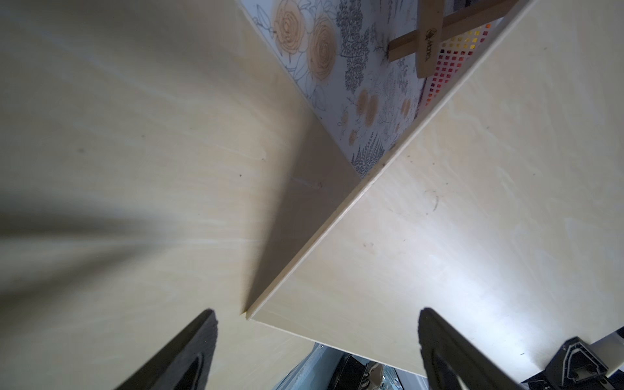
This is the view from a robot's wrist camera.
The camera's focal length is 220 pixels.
[request] Let me know how far beyond the spot at pixel (174, 301) the spot at pixel (496, 248) sits along the viewing direction.
A. 8 mm
B. 33 mm
C. 16 mm
D. 68 mm
[reply] D
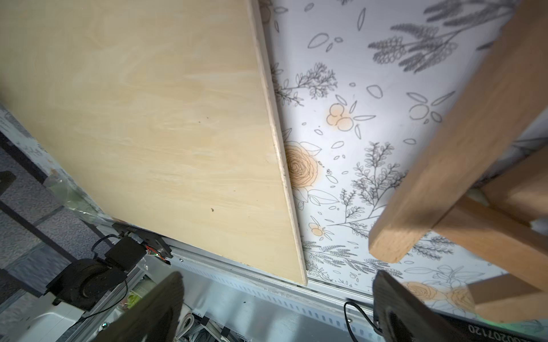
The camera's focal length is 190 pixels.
[request] Let me know how far beyond the spot at pixel (301, 283) the spot at pixel (285, 298) sits along the viewing direction.
A. 233 mm
B. 392 mm
C. 138 mm
D. 82 mm
[reply] D
